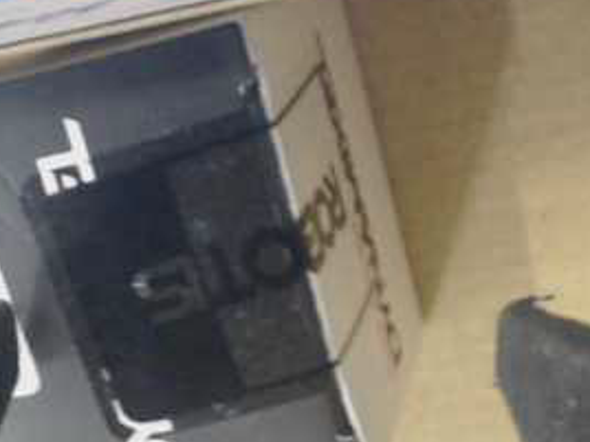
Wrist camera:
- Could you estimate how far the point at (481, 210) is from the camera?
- 0.211 m
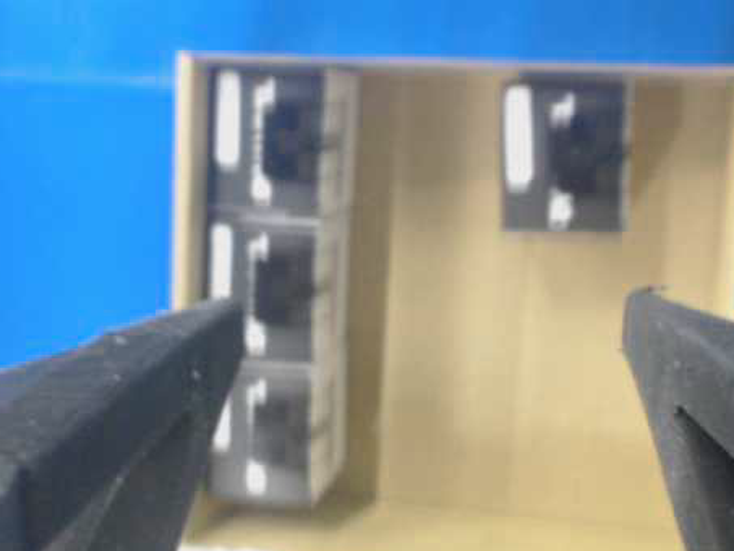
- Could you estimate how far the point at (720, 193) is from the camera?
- 0.437 m
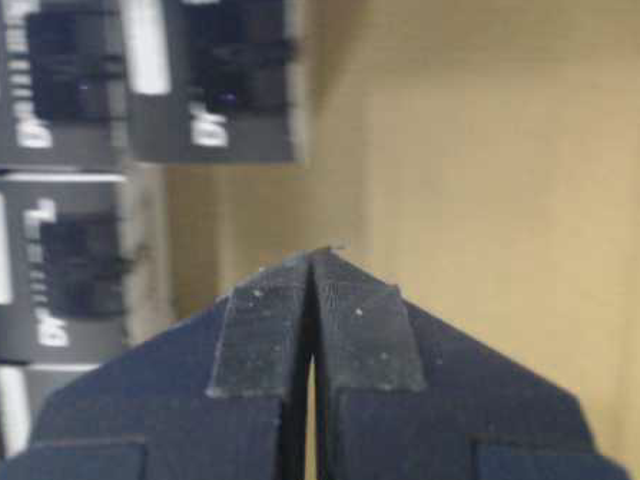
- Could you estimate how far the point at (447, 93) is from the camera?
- 0.306 m
